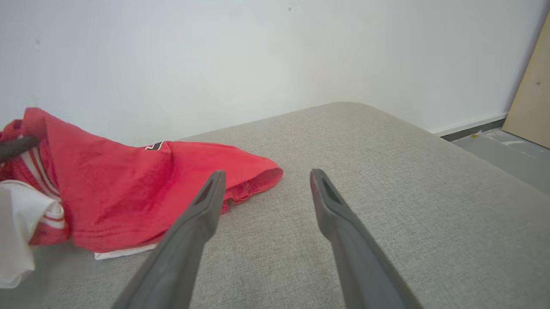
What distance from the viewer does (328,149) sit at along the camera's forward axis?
0.307 meters

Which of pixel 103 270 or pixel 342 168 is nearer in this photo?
pixel 103 270

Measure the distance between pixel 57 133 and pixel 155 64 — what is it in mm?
393

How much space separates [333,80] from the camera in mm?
620

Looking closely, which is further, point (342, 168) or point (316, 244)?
point (342, 168)

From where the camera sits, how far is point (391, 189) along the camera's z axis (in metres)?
0.228

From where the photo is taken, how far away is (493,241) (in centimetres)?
16.6

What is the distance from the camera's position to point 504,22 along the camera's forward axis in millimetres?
646

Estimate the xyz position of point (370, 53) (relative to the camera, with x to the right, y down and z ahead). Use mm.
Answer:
(269, -345, 605)

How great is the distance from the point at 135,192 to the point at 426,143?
0.375 metres

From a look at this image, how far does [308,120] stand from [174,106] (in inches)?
14.82

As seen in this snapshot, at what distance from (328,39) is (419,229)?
1.830 ft

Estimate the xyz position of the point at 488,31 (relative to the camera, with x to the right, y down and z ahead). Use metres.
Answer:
(0.696, -0.464, 0.651)

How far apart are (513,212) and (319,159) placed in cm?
19.8

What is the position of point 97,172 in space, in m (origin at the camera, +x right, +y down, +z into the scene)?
(-0.176, 0.001, 0.200)

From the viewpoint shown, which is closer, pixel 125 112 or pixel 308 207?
pixel 308 207

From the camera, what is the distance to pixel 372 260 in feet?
0.208

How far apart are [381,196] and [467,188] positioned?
9.1 cm

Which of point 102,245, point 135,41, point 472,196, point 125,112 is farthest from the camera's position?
point 125,112

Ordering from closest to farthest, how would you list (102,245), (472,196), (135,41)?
(102,245)
(472,196)
(135,41)

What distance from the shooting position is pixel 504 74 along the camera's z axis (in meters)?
0.746

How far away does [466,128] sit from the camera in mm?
775

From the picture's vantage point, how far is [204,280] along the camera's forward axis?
0.174 metres
